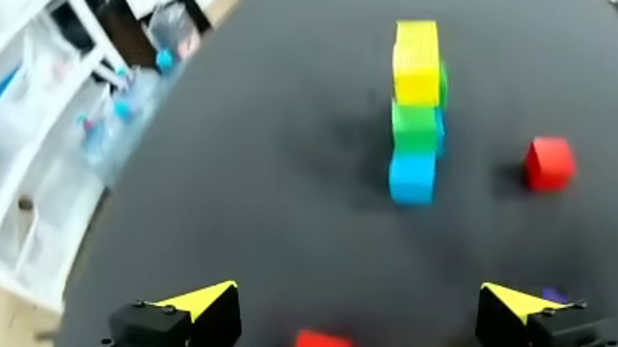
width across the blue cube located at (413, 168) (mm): 31
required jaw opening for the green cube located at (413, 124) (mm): 31
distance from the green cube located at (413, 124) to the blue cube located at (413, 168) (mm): 33
